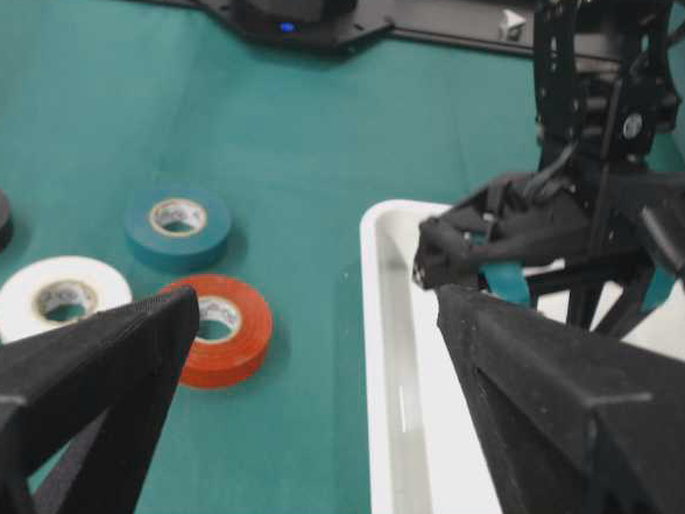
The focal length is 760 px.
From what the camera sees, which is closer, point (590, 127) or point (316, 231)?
point (590, 127)

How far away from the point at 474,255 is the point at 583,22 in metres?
0.115

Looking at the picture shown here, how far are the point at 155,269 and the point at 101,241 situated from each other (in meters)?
0.043

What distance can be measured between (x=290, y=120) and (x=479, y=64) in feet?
0.743

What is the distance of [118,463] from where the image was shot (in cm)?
12.1

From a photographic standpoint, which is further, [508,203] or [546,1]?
[508,203]

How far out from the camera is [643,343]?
51.1 cm

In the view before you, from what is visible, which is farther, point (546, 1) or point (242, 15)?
point (242, 15)

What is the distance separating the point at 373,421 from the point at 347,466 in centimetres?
4.6

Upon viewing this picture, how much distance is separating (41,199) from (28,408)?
1.514 ft

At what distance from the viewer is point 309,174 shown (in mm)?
582

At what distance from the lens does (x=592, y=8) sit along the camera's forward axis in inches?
13.08

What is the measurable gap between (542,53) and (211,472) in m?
0.267

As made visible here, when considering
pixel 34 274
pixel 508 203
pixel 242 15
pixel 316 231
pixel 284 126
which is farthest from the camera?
pixel 242 15

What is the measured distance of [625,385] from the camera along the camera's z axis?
92 millimetres

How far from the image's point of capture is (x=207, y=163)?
0.569 meters

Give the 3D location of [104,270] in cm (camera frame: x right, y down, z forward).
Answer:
(-14.3, 0.8, 45.4)

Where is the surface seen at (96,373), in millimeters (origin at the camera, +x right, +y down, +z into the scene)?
(-34, 16, 104)

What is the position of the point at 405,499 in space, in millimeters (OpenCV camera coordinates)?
(34, 128, 398)

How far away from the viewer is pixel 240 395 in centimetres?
43.1

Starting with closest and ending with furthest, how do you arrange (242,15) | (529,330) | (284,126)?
(529,330)
(284,126)
(242,15)

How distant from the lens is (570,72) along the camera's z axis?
0.344 m

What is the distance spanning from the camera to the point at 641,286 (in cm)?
36.3
